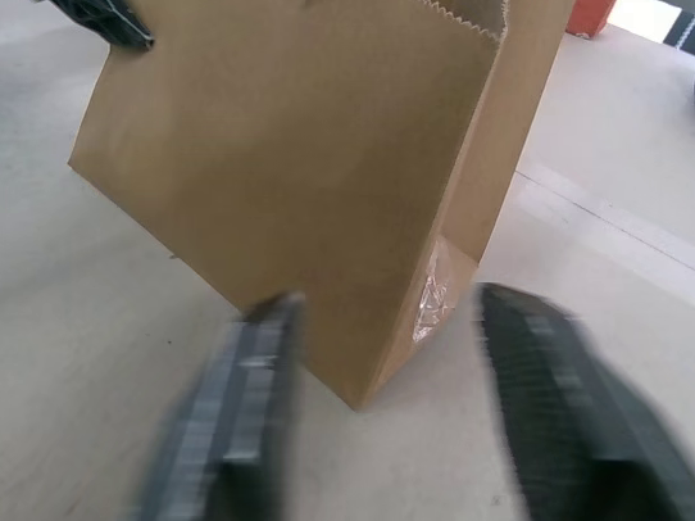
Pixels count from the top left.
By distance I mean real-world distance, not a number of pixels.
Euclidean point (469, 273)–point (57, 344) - 18 centimetres
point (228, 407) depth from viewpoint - 6 centimetres
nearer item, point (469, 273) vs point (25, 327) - Point (25, 327)
